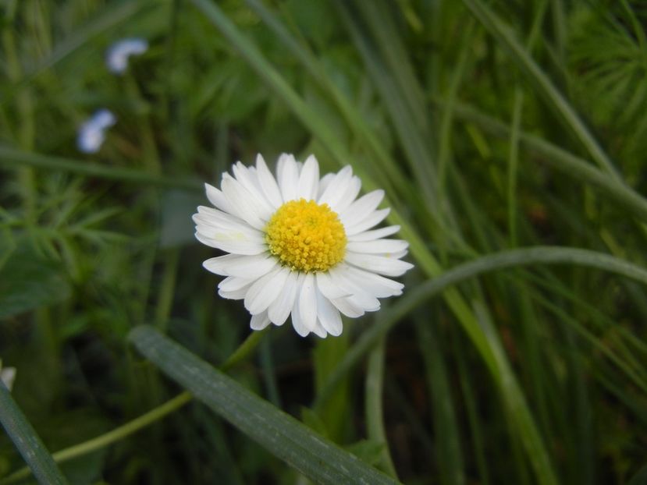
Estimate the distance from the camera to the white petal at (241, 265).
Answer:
The white petal at (241, 265) sits about 8.1 cm away.
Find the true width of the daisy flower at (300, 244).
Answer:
Somewhere near 2.1 cm.
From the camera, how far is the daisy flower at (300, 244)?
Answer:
Maybe 8.4 cm.
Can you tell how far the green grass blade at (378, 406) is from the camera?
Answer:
About 9.4 cm.
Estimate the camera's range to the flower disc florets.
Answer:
Around 8.3 cm.
